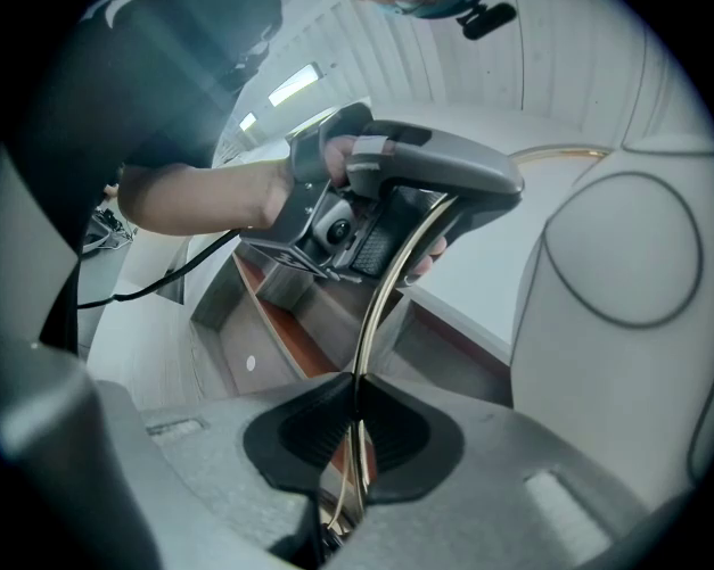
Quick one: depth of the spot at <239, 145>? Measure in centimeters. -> 276.8 centimeters.
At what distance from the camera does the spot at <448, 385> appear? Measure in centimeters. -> 28.8 centimeters.
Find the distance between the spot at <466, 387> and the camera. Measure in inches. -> 10.7 inches.
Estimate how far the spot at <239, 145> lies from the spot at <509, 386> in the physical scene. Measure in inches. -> 199.5 inches.
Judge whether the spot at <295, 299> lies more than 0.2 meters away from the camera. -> Yes.
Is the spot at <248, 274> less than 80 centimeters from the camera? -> Yes.
